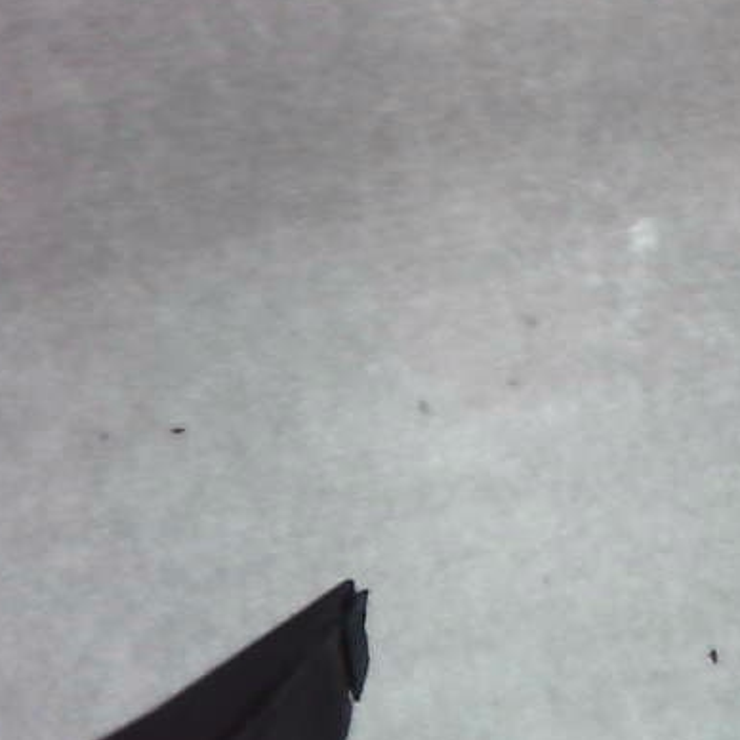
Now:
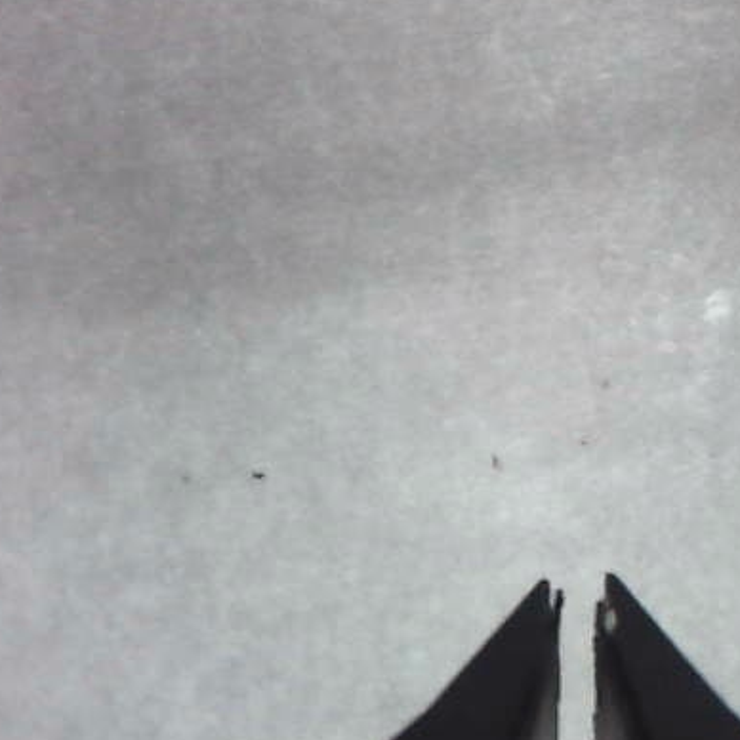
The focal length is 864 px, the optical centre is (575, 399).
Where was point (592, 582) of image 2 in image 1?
[530, 527]
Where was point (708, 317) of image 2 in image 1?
[634, 247]
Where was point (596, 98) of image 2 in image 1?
[504, 19]
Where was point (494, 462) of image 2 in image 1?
[422, 406]
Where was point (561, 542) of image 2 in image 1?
[496, 486]
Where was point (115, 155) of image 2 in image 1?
[4, 103]
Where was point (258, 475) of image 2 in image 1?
[178, 430]
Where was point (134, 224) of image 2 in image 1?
[29, 174]
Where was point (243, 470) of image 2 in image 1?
[161, 425]
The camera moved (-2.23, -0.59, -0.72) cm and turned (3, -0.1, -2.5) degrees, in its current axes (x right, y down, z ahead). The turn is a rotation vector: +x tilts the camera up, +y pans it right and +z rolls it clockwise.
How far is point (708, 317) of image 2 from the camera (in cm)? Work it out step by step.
Match in image 1: (634, 247)
Lens distortion: small
Corrected for the turn = (634, 247) rotated by (-3, 0.1, 2.5) degrees = (641, 296)
Parallax in x = 641 - 708 = -67 px
Pixels from centre = 641 - 575 = 66 px
Depth = (focal length × move right - pixels from centre × move ahead) / parallax = (864 × (-2.23) - 66 × (-0.72)) / (-67) = (-1926.72 - (-47.52)) / (-67) = -1879.2 / (-67) = 28.0 cm
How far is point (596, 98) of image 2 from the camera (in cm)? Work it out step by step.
Match in image 1: (504, 19)
Lens distortion: small
Corrected for the turn = (504, 19) rotated by (-3, 0.1, 2.5) degrees = (522, 69)
Parallax in x = 522 - 596 = -74 px
Pixels from centre = 522 - 575 = -53 px
Depth = (focal length × move right - pixels from centre × move ahead) / parallax = (864 × (-2.23) - (-53) × (-0.72)) / (-74) = (-1926.72 - 38.16) / (-74) = -1964.88 / (-74) = 26.6 cm
